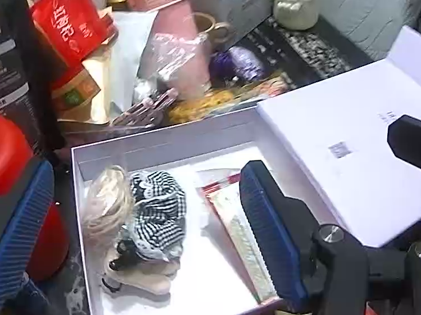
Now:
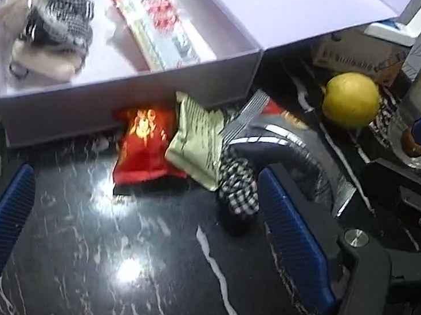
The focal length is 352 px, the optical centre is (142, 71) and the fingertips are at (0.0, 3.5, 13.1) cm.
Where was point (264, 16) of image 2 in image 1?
[370, 206]
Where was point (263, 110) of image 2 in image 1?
out of view
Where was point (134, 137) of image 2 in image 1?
out of view
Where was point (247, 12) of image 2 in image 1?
[351, 201]
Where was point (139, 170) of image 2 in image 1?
out of view
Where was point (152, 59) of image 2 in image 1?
[252, 265]
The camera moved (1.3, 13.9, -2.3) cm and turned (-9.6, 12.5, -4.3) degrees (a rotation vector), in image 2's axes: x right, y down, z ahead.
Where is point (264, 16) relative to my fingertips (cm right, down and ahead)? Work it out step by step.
In image 1: (370, 206)
Lens distortion: too large to triangulate
Depth ≈ 32.9 cm
Right of the camera ≈ 12.1 cm
Down from the camera ≈ -5.5 cm
From the fingertips = (right, down, depth) − fingertips = (12.1, -5.5, 32.9) − (0.0, 3.5, 13.1) = (12.1, -9.0, 19.8) cm
Between the fingers? no
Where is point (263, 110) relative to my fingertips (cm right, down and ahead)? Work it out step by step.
In image 1: out of view, so can't triangulate
Depth ≈ 25.7 cm
Right of the camera ≈ 9.2 cm
Down from the camera ≈ 3.0 cm
From the fingertips = (right, down, depth) − fingertips = (9.2, 3.0, 25.7) − (0.0, 3.5, 13.1) = (9.2, -0.5, 12.6) cm
Between the fingers? no
